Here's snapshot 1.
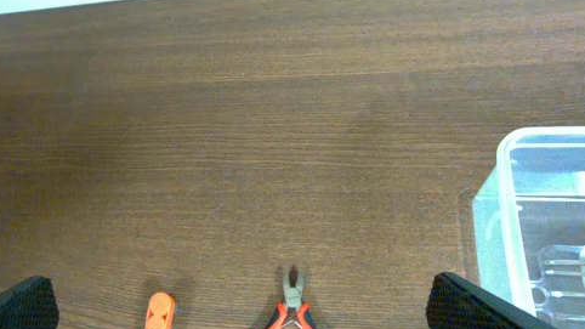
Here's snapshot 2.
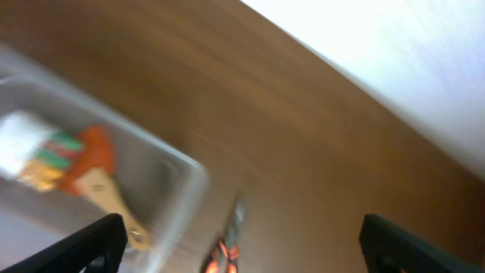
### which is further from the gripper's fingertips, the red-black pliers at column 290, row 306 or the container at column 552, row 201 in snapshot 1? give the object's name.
the container

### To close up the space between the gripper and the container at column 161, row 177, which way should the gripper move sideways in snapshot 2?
left

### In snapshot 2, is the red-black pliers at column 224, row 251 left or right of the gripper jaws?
left

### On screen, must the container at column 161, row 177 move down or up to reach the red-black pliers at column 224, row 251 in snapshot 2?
down

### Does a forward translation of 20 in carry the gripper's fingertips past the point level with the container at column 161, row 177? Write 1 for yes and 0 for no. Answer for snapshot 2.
1

